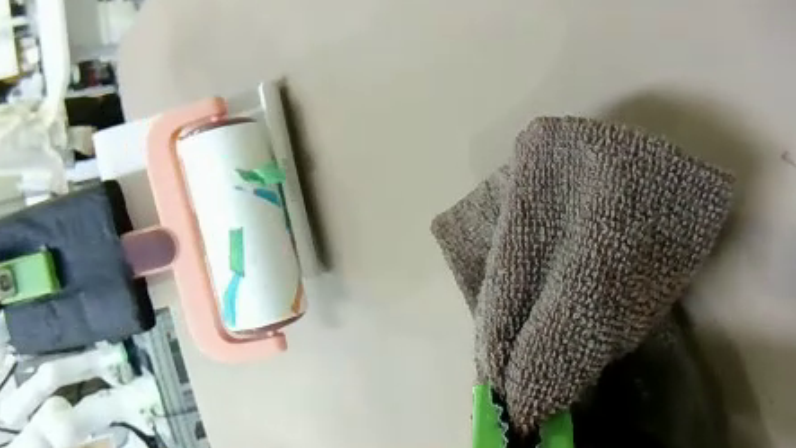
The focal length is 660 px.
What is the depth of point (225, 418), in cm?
64.6
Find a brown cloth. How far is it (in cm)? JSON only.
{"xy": [574, 249], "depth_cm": 12.4}
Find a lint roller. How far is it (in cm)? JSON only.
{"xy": [223, 175], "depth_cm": 30.3}
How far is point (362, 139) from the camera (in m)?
0.28
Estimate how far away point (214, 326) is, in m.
0.32
